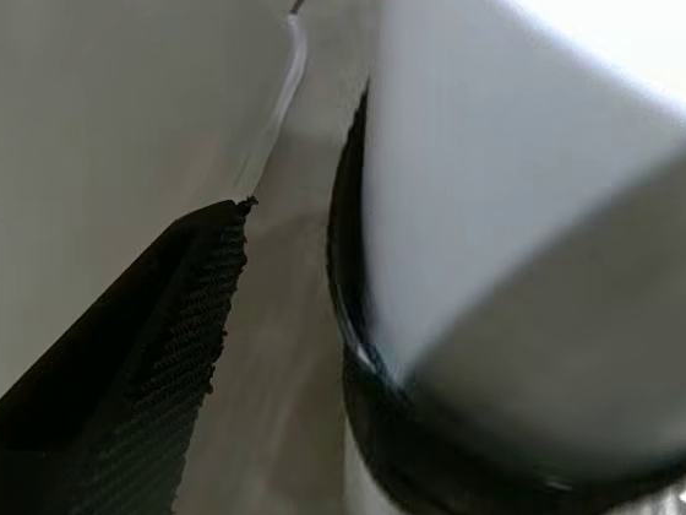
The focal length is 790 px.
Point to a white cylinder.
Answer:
(553, 200)

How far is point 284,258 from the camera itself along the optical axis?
0.892 feet

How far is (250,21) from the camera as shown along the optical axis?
26.8 cm

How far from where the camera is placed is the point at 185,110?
24.0 centimetres

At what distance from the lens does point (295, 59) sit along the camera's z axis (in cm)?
30.2

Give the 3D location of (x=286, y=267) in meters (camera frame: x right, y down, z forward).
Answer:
(-0.018, 0.003, 0.270)

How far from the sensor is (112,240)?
0.220m

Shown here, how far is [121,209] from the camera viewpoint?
0.725ft

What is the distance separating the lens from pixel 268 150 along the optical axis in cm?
28.7

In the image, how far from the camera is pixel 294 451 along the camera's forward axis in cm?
24.4
